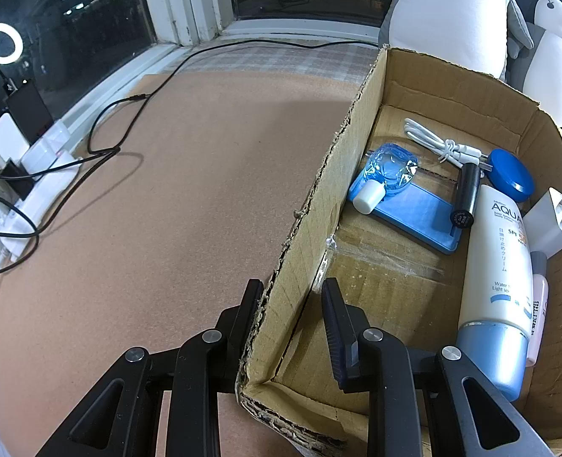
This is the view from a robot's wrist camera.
[request] delta depth the blue round tin at (510, 175) vs the sunscreen tube at (495, 268) (cm)?
[reply] approximately 4.3 centimeters
[request] What's the distance to the blue case at (413, 209) from the camera position (cm)?
[reply] approximately 14.6 centimeters
[request] Farther one, the surface at (506, 303) or the black tube at (466, 196)?
[reply] the black tube at (466, 196)
[request] How far away does the small blue bottle at (383, 175) sit from the point where this was shot (cm)?
[reply] approximately 14.7 centimeters
[request] If I'm looking through this camera, how far away is the surface at (218, 187) (cm)?
[reply] approximately 18.0 centimeters
[request] distance from the black tube at (466, 196) to the surface at (215, 205) (cm)?
[reply] approximately 16.5 centimeters
